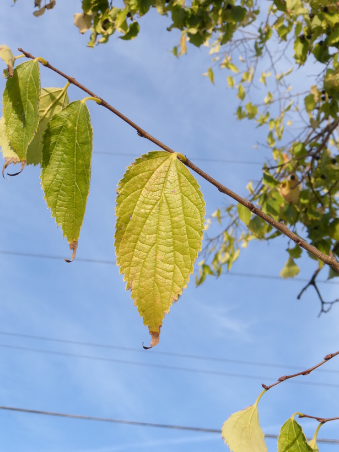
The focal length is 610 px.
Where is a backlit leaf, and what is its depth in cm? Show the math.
Pixel: (157, 233)
Edges: (152, 344), (161, 151)
Apparent span = √((161 - 152)² + (344 - 151)²) = 193 px
True span ≈ 8.2 cm
Distance from the camera = focal length · true span / apparent span = 610 · 8.2 / 193 = 25.9 cm
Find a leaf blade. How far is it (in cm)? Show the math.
Pixel: (45, 115)
Edges: (29, 164), (57, 88)
Apparent span = √((57 - 29)² + (164 - 88)²) = 81 px
True span ≈ 3.9 cm
Distance from the camera = focal length · true span / apparent span = 610 · 3.9 / 81 = 29.4 cm
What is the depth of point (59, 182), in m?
0.268
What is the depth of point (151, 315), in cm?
25.1
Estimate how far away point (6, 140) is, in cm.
28.1
